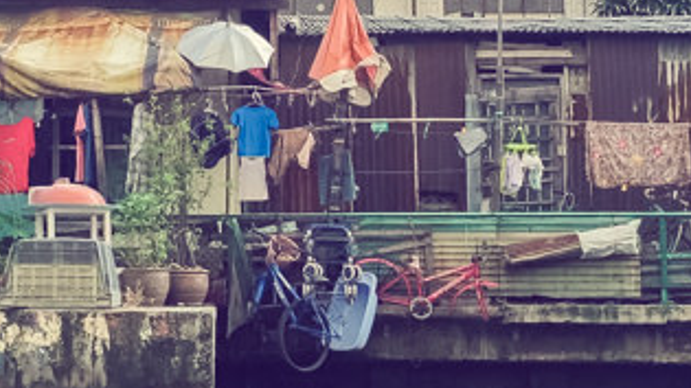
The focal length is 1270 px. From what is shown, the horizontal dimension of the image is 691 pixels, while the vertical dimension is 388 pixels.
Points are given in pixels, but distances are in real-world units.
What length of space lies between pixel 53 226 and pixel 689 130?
10011 mm

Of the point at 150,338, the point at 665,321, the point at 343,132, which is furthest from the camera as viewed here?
the point at 343,132

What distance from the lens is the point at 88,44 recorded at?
46.3ft

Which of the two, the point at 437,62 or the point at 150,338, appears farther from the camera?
the point at 437,62

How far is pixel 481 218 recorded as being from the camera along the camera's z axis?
42.2 ft

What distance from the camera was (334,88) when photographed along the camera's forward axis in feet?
47.1

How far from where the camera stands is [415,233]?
12.9 metres

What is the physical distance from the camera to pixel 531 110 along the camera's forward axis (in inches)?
704

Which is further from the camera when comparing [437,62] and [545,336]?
[437,62]

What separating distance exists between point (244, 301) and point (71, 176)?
11.6 feet

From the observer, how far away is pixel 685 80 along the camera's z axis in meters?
18.1

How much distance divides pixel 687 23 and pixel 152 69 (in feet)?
26.7

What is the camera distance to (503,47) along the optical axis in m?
17.7

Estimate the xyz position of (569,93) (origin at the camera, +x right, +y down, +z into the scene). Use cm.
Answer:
(308, -140, 1788)

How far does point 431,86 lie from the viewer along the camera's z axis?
17699 mm

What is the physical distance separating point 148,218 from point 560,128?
7.33 metres

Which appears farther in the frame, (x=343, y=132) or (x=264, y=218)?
(x=343, y=132)

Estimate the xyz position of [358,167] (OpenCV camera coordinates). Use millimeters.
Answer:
(178, -367, 17754)

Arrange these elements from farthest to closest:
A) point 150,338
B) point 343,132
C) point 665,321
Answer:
point 343,132
point 665,321
point 150,338

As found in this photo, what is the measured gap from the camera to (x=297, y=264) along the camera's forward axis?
12596 millimetres

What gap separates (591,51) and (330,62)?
4993 millimetres

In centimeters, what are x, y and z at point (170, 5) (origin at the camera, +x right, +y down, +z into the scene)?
(-202, -218, 1456)

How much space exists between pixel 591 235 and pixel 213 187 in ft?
15.3
